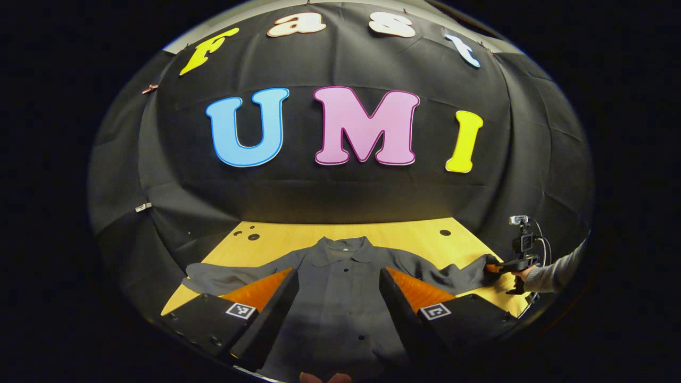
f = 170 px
1. Need depth of the spot at (287, 176) from the camera.
A) 60.8 centimeters
B) 35.1 centimeters
A) 60.8 centimeters
2. Work out whether the spot at (379, 226) or the spot at (451, 116) is the more distant one.
A) the spot at (451, 116)
B) the spot at (379, 226)
B) the spot at (379, 226)
3. Which object, the spot at (262, 267) or the spot at (265, 197), has more distance to the camera?
A) the spot at (265, 197)
B) the spot at (262, 267)
A) the spot at (265, 197)
4. Let me know the depth of the spot at (302, 97).
A) 21.1 centimeters
B) 45.8 centimeters
B) 45.8 centimeters
